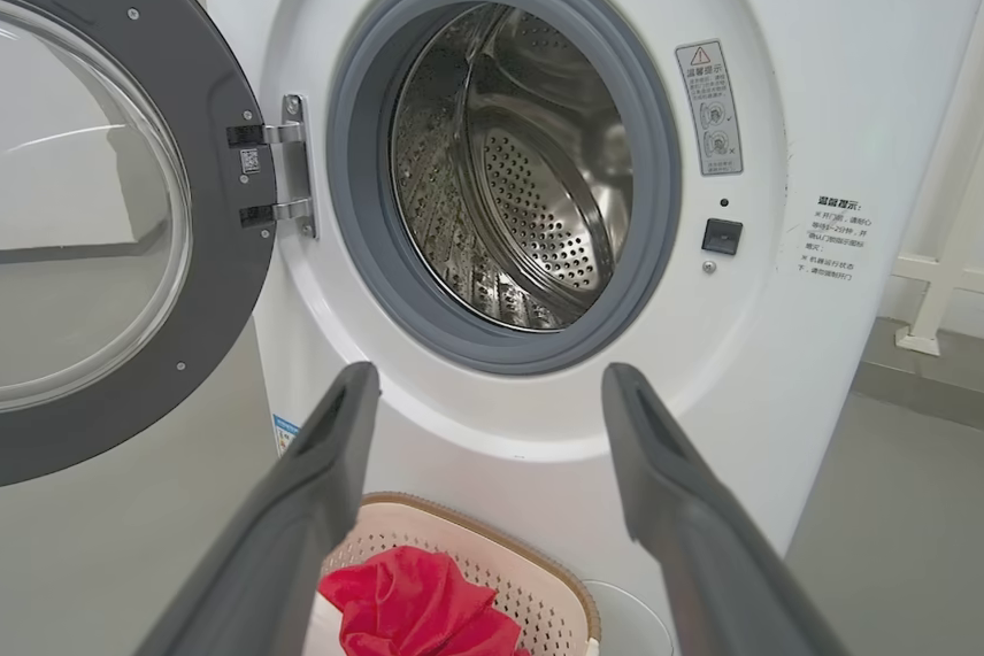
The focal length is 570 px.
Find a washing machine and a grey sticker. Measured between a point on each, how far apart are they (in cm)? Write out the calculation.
Washing machine: pixel (515, 148), depth ≈ 85.2 cm
Grey sticker: pixel (699, 56), depth ≈ 34.8 cm
Offset across the image ≈ 13.1 cm
Depth offset = 85.2 − 34.8 = 50.4 cm
Straight-line distance = √(offset across the image² + depth offset²) = √(13.1² + 50.4²) = 52.1 cm
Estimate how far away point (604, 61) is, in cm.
38.0
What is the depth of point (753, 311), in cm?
37.4
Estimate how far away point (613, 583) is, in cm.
52.3
